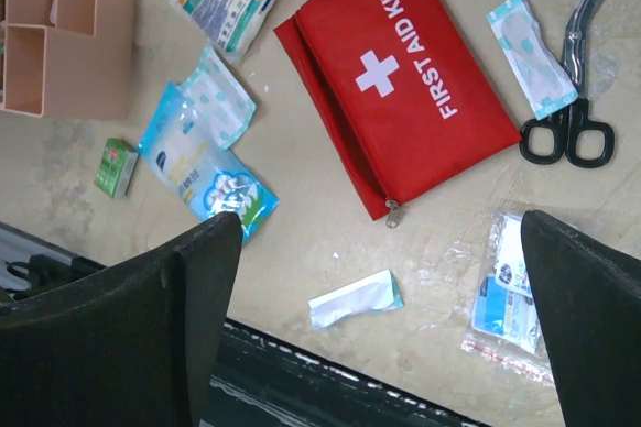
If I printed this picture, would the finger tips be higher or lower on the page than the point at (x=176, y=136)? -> The finger tips are lower in the picture.
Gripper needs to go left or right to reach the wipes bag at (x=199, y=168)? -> Left, as far as I can tell.
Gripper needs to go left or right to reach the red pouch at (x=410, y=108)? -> Right, as far as I can tell.
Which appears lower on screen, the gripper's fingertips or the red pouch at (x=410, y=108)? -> In the picture, the gripper's fingertips appear lower than the red pouch at (x=410, y=108).
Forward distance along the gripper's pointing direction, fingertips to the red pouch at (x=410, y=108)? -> 18.3 centimetres from the fingertips.
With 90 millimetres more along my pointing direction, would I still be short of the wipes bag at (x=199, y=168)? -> yes
